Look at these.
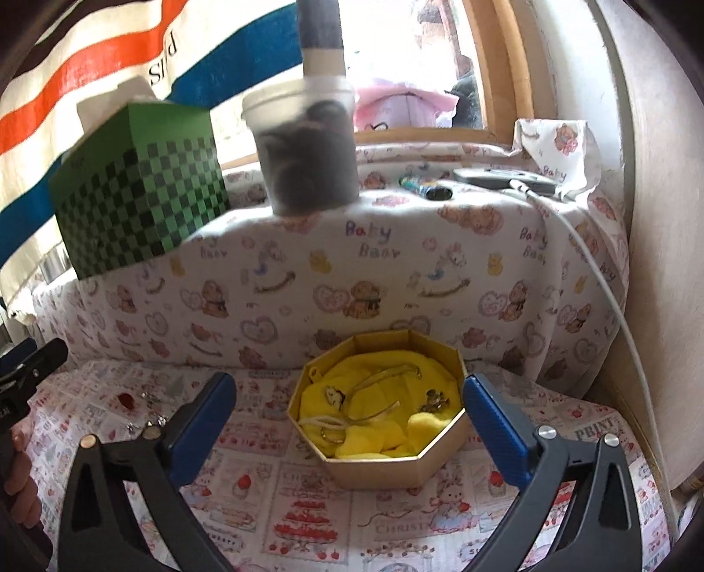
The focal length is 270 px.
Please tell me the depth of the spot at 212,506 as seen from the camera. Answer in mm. 126 millimeters
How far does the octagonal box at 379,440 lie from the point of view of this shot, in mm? 142 millimeters
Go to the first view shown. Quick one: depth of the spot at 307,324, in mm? 223 millimeters
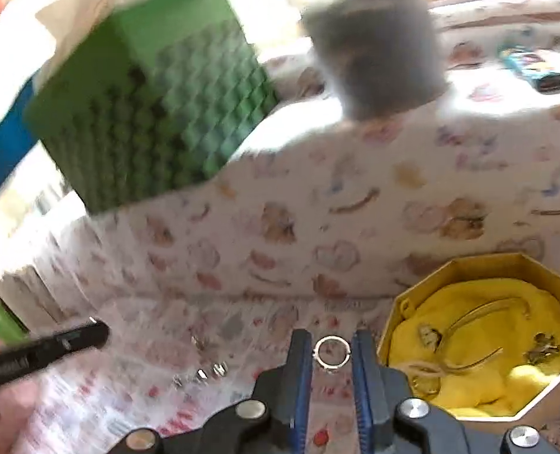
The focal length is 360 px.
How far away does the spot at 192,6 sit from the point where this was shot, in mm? 222 millimeters
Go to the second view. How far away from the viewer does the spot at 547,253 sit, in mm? 187 millimeters
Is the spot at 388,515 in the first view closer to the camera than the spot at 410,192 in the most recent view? Yes
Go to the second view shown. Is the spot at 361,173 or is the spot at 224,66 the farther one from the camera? The spot at 224,66
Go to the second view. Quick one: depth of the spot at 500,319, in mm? 185 millimeters
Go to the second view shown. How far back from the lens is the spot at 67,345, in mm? 203 millimeters
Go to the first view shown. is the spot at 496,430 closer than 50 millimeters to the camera No
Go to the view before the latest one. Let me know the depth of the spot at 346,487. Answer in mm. 140 millimeters
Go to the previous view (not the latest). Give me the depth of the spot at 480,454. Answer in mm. 148 millimeters
